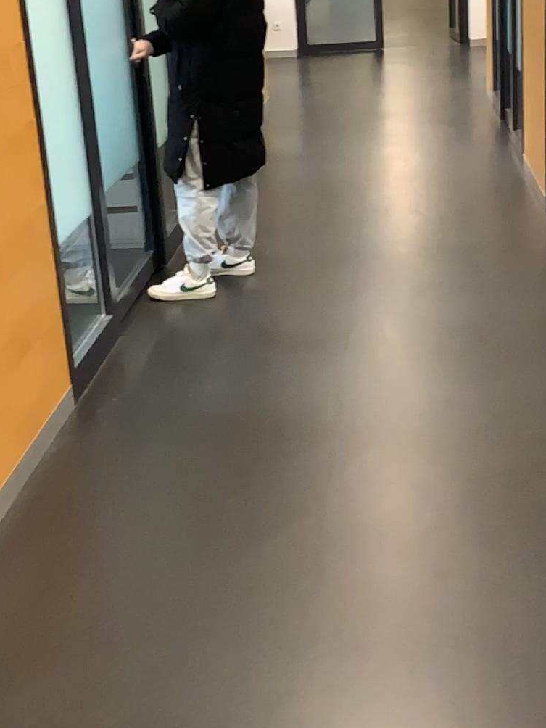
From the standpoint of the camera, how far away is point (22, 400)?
337 centimetres

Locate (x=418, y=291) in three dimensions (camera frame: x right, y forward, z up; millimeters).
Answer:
(586, 4624, 289)

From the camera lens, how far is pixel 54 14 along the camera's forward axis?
375cm

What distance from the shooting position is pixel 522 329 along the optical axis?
13.7 ft

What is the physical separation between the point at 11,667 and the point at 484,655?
0.99 meters

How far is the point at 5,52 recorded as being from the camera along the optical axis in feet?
10.6

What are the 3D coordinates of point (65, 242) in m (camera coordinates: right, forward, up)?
(-0.72, 4.03, 0.42)

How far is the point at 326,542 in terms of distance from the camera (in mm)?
2913

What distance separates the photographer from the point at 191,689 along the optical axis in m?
2.42

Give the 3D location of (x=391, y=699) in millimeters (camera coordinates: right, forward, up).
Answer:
(234, 2342, -651)

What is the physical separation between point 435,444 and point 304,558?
2.26 ft

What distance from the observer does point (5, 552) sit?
2.99 m

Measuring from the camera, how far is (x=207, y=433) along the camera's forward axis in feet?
11.7

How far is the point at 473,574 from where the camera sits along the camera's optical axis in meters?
2.73
